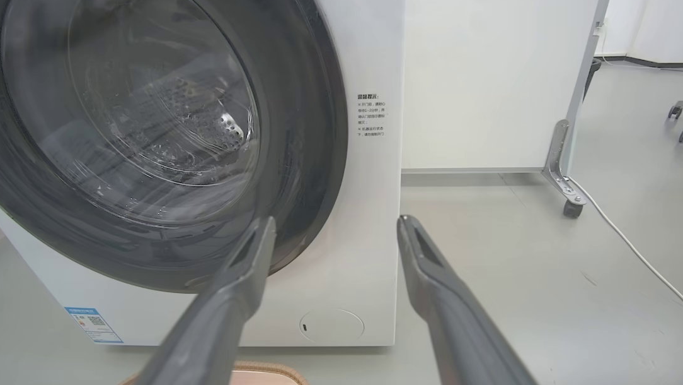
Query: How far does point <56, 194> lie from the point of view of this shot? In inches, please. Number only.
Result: 16.1
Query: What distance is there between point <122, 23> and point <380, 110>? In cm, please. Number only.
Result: 30.3
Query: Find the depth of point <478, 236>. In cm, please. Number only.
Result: 87.4
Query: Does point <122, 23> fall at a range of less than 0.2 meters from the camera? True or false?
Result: false
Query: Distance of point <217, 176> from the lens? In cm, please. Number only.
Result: 43.1
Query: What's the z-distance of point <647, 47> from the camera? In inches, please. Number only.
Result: 100.6
